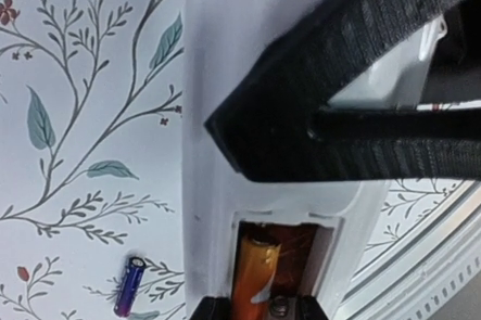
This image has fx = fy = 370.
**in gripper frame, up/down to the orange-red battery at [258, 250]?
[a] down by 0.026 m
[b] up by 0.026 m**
b

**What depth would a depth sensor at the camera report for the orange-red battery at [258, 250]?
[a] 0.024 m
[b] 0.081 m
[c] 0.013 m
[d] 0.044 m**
b

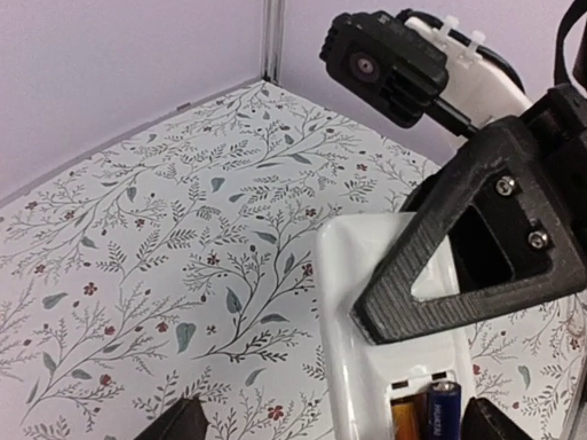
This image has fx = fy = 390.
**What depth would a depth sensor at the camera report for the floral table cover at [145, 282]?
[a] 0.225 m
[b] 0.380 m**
b

